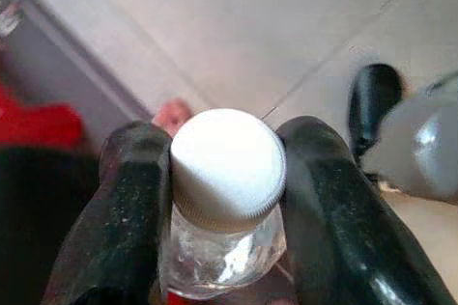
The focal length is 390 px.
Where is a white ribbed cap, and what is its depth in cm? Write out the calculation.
Location: (227, 156)
Endpoints: (228, 109), (228, 231)
Size in pixels = 231 - 109 = 122 px
True size ~ 2.8 cm
Distance from the camera = focal length * true size / size in pixels = 390 * 2.8 / 122 = 9.0 cm
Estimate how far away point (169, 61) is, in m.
0.675
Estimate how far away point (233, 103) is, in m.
0.658
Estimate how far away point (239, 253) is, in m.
0.108
